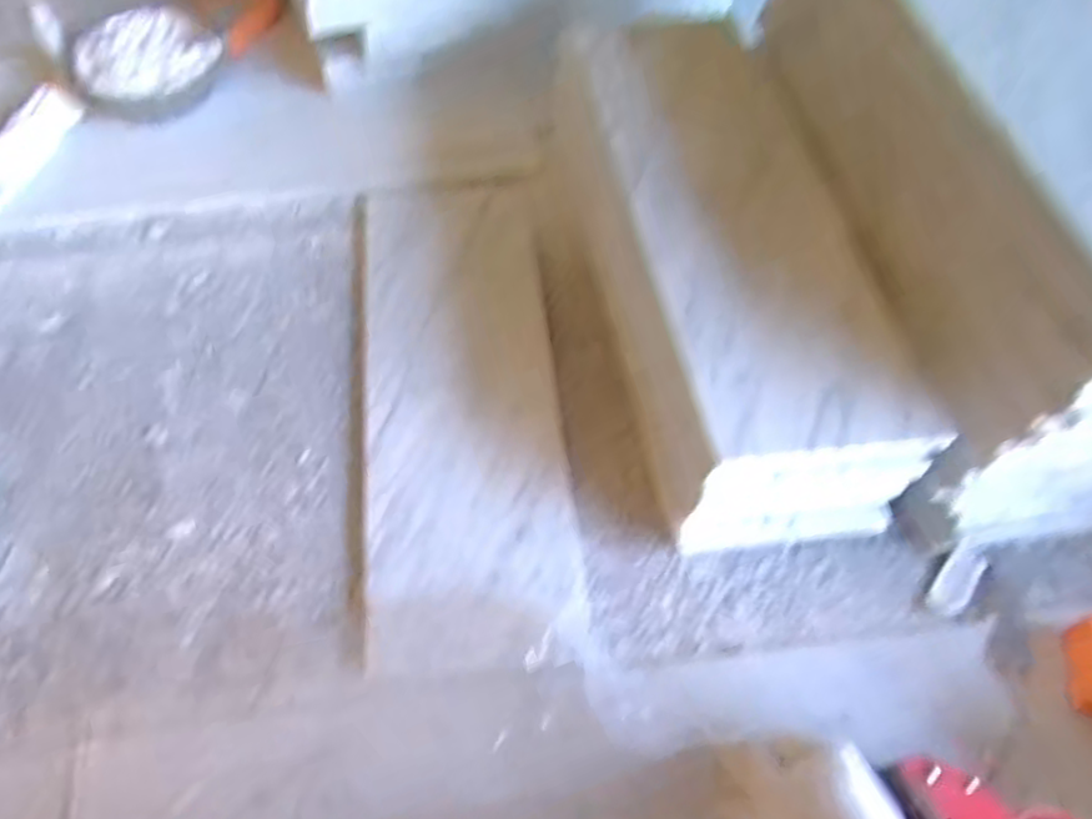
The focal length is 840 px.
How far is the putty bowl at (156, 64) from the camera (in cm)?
86.7
